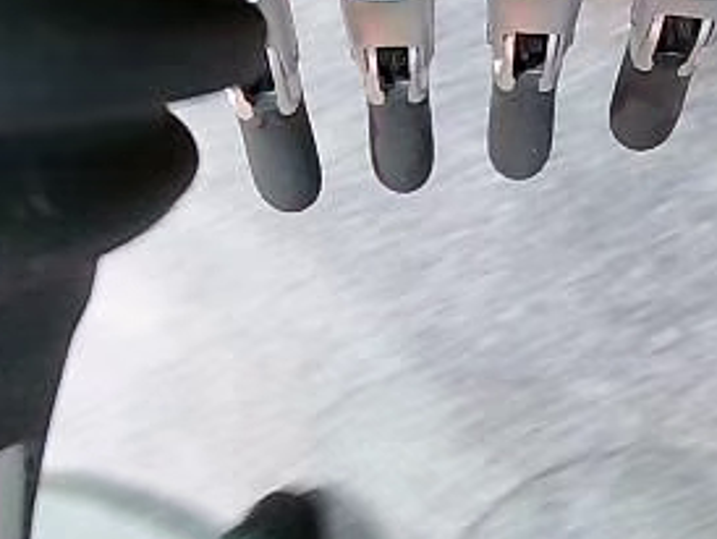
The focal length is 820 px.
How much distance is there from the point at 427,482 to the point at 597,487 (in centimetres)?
14.9

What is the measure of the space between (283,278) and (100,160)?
0.685 meters

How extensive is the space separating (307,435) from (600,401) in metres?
0.274

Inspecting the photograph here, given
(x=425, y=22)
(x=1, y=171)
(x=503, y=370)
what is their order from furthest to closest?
(x=503, y=370)
(x=425, y=22)
(x=1, y=171)

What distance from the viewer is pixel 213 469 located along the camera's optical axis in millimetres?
811

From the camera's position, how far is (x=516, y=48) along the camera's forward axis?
159mm

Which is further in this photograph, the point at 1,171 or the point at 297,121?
the point at 297,121

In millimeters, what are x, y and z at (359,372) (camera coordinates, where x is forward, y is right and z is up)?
(725, 2, -92)

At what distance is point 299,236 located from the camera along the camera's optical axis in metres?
0.733

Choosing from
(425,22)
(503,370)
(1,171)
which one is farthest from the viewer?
(503,370)

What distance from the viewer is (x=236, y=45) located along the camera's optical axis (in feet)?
0.226

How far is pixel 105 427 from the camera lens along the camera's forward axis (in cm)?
86.5

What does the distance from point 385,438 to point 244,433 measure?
14.9cm

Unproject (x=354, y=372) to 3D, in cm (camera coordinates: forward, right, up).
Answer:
(72.6, -0.3, -9.2)

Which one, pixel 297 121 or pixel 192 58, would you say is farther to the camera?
pixel 297 121

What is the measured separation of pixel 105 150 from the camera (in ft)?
0.209

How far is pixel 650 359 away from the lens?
0.606 metres

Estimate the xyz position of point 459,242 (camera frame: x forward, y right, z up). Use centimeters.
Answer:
(66.6, 8.2, 2.1)

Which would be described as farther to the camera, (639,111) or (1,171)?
(639,111)

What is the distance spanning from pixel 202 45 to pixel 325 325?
2.206 ft

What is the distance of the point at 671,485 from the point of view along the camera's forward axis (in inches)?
23.94

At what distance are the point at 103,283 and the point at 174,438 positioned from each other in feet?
0.540

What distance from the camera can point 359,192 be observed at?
2.303 ft
